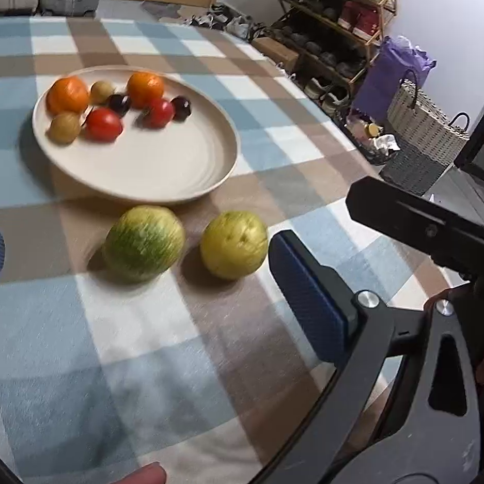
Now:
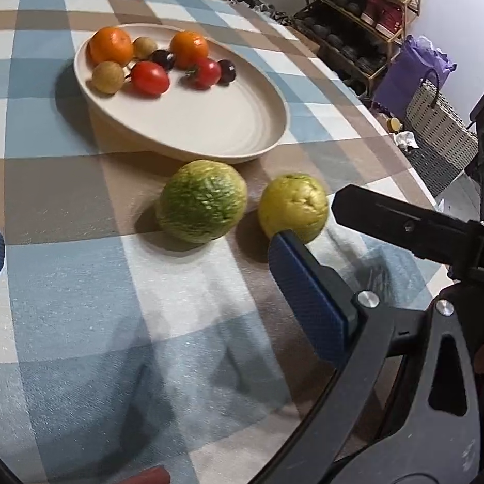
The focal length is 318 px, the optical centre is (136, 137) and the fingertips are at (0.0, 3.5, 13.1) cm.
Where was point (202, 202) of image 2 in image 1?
[136, 248]
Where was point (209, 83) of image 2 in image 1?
[163, 122]
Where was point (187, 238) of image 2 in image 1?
[130, 276]
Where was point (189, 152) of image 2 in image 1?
[133, 197]
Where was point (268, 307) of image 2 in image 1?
[211, 333]
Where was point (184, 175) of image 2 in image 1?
[123, 223]
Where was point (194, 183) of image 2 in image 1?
[129, 231]
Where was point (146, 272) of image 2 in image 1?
[98, 306]
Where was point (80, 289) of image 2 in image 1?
[41, 321]
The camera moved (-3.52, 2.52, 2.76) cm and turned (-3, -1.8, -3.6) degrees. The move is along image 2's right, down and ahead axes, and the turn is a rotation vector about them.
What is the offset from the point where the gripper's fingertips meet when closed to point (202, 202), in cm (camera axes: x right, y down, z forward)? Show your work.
Match in image 1: (136, 248)
Lens distortion: small
Corrected for the turn = (136, 248) rotated by (3, 1.8, 3.6) degrees = (140, 230)
Shift in x = 140 − 202 = -62 px
Pixels from centre = 140 − 136 = 4 px
Depth = (focal length × move right − pixels from centre × move ahead) / shift = (318 × (-3.52) − 4 × 2.76) / (-62) = (-1119.36 − 11.04) / (-62) = -1130.4 / (-62) = 18.2 cm
Right of the camera ≈ 3.9 cm
Down from the camera ≈ 3.9 cm
From the fingertips = (right, down, depth) − fingertips = (3.9, 3.9, 18.2) − (0.0, 3.5, 13.1) = (3.9, 0.4, 5.1) cm
Would closing now pinch that exact spot? no
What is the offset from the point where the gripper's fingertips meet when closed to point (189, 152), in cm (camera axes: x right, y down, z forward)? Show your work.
Match in image 1: (133, 197)
Lens distortion: small
Corrected for the turn = (133, 197) rotated by (3, 1.8, 3.6) degrees = (140, 180)
Shift in x = 140 − 189 = -49 px
Pixels from centre = 140 − 136 = 4 px
Depth = (focal length × move right − pixels from centre × move ahead) / shift = (318 × (-3.52) − 4 × 2.76) / (-49) = (-1119.36 − 11.04) / (-49) = -1130.4 / (-49) = 23.1 cm
Right of the camera = (x − centre x) × depth / focal length = (189 − 136) × 23.1 / 318 = 3.9 cm
Down from the camera = (y − centre y) × depth / focal length = (152 − 137) × 23.1 / 318 = 1.1 cm
From the fingertips = (right, down, depth) − fingertips = (3.9, 1.1, 23.1) − (0.0, 3.5, 13.1) = (3.9, -2.4, 10.0) cm
Would closing now pinch that exact spot? no
